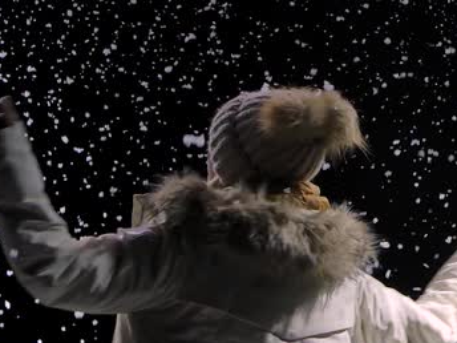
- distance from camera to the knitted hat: 8.4 feet.
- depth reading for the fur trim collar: 8.1 feet.
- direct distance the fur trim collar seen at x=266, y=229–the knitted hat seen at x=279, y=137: 0.7 feet.
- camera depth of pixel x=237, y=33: 12.5 feet.
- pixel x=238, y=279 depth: 8.2 feet.
